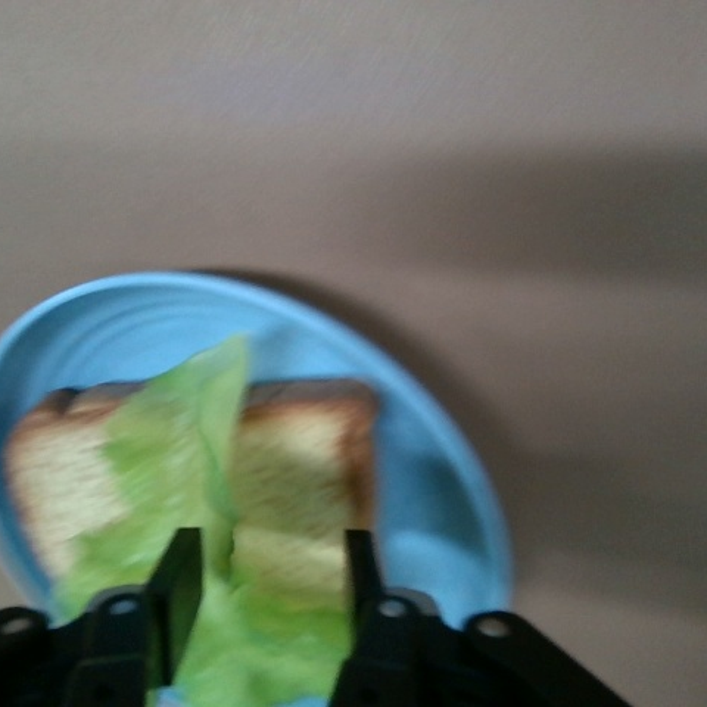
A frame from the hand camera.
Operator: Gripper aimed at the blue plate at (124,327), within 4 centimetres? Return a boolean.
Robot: False
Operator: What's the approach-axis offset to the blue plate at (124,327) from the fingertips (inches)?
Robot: Around 1.7 inches
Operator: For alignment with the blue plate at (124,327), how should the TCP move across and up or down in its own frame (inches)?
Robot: 2.2 inches left, 2.6 inches up
